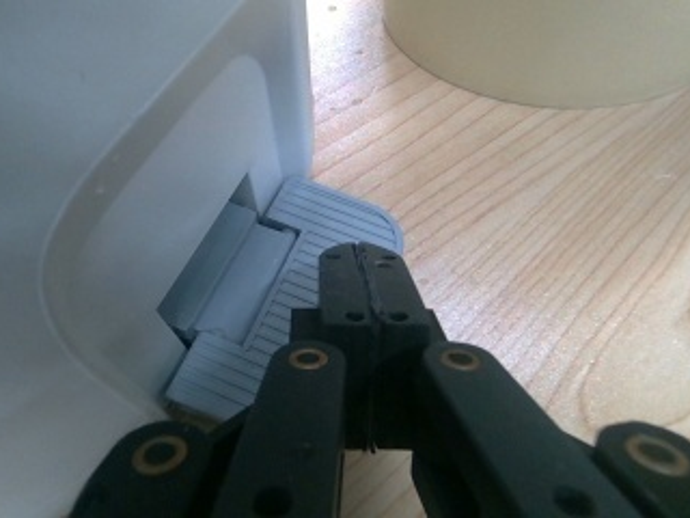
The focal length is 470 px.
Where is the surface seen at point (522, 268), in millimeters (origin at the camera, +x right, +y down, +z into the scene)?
(49, 3, 133)

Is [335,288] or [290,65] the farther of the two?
[290,65]

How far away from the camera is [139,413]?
84 millimetres

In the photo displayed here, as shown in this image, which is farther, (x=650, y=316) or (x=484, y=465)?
(x=650, y=316)

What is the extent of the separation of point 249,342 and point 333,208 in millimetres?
45

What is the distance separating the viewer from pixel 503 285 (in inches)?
5.11

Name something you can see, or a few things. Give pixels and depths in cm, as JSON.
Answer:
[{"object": "grey pedal", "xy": [294, 281], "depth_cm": 12.2}]

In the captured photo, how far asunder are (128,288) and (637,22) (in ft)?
0.494

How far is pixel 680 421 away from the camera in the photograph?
0.110 m

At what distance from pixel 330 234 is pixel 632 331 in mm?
80

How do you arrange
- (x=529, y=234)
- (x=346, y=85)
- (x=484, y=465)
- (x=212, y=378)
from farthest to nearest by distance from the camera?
(x=346, y=85), (x=529, y=234), (x=212, y=378), (x=484, y=465)

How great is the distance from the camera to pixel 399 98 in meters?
0.172

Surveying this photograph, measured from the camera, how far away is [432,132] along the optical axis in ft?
0.531

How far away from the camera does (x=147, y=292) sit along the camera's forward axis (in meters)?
0.086

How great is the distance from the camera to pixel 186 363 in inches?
4.17

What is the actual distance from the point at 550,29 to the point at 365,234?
0.082 meters

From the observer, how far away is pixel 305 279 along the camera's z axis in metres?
0.123

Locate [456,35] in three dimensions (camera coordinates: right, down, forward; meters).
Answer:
(0.037, -0.074, 0.159)
